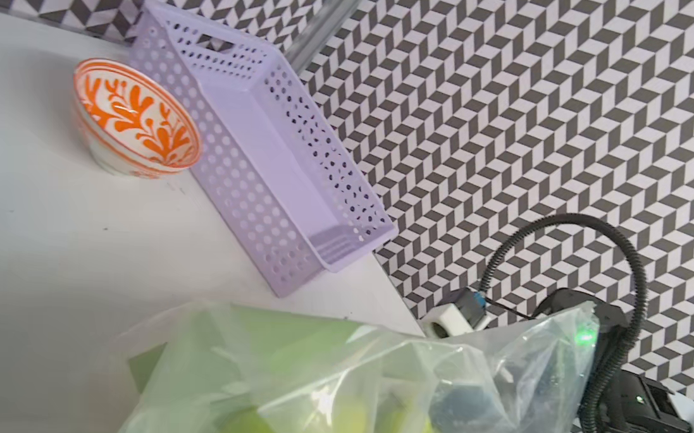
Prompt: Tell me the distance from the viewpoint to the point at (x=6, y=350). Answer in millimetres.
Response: 277 mm

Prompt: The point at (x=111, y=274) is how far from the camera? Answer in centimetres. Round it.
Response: 36 cm

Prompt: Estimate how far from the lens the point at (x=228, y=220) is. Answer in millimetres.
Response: 492 mm

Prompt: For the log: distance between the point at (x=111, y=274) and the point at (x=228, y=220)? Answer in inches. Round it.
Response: 6 in

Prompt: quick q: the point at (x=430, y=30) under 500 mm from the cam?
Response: no

